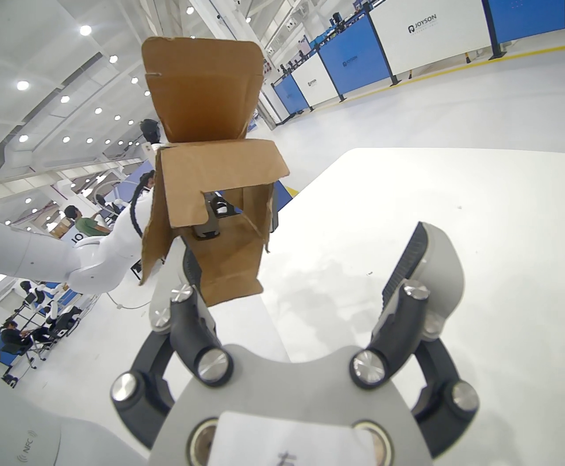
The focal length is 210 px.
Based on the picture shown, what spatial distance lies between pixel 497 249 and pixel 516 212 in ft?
0.265

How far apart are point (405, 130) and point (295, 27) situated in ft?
16.105

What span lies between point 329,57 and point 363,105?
1284 mm

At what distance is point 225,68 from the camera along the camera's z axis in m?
0.139

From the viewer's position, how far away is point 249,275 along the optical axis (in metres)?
0.187

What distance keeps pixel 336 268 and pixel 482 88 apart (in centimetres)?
259.7

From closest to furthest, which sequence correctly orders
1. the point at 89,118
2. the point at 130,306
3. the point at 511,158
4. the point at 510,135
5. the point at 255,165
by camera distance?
the point at 255,165 < the point at 511,158 < the point at 510,135 < the point at 130,306 < the point at 89,118

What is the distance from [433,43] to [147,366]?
12.721 ft

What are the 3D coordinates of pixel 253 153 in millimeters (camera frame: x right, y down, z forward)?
(-24, -51, 152)

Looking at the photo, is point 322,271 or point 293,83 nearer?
point 322,271

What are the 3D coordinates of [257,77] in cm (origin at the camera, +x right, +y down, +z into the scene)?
(-2.2, -10.7, 15.0)

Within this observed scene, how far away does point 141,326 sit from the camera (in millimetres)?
2449

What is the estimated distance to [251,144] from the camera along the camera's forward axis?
15.5 cm

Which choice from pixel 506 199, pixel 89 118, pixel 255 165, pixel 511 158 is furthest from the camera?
pixel 89 118

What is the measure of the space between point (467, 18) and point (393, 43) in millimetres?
1066

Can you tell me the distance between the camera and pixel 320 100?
4821 mm

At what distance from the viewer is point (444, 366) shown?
6.8 cm

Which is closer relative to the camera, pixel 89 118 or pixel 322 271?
pixel 322 271

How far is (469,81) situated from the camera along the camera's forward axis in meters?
2.075

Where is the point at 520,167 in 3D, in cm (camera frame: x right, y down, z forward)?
(42.9, -10.4, 36.7)

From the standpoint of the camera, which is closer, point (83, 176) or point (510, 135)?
point (510, 135)

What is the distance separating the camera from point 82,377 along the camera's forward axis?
2.276m

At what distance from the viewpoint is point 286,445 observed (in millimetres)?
41
